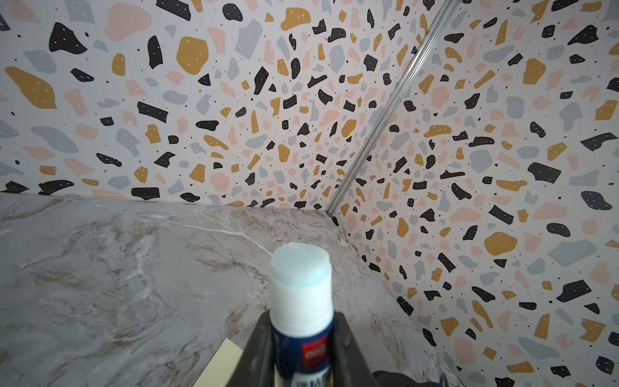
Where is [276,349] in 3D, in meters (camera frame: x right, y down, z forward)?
(-0.011, 0.050, 0.080)

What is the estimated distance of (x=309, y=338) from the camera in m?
0.075

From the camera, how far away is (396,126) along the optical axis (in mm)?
782

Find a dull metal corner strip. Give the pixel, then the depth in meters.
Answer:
(378, 140), 0.830 meters

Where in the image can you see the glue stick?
[301,311]

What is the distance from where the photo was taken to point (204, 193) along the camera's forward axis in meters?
0.627

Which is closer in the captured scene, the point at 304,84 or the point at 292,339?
the point at 292,339

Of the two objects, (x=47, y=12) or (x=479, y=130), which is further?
(x=479, y=130)

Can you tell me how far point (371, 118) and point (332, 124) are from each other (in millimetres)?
173

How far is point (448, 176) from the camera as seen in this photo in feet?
2.166

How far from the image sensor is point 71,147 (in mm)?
421

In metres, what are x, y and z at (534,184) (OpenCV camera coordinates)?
(0.561, -0.046, 0.530)

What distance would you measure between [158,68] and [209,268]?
385 millimetres

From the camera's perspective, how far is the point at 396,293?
75.3cm

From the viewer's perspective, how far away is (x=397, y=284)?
750 millimetres

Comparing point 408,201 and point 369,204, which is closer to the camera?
point 408,201

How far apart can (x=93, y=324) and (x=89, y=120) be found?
344 millimetres

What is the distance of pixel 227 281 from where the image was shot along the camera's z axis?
46.1 cm

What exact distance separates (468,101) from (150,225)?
893 mm
